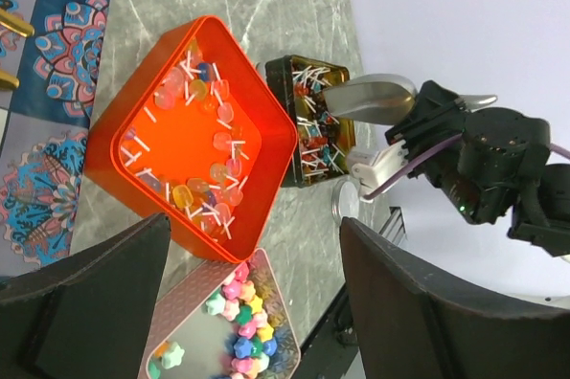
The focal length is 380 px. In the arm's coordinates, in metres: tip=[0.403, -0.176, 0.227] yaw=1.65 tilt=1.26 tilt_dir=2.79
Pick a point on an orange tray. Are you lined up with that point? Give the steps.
Orange tray: pixel (179, 140)
Spot straight below the gripper: (44, 229)
Error right in the image ≈ 0.120 m
Error up in the image ≈ 0.095 m
Image right, in the arm's axes = (cos(yaw), sin(yaw)) = (cos(1.65), sin(1.65)) = (-0.079, 0.997)
Image up, in the arm's axes = (-sin(yaw), cos(yaw)) = (-0.997, -0.079)
Move = error right × image right + error up × image up = 0.120 × (-0.079, 0.997) + 0.095 × (-0.997, -0.079) = (-0.104, 0.112) m
Target = tip + move = (0.403, -0.176) + (-0.104, 0.112) = (0.299, -0.064) m
Distance to move = √((-0.104)² + 0.112²) = 0.153 m
Lined up (within 0.02 m)? 0.153 ≥ 0.02, so no
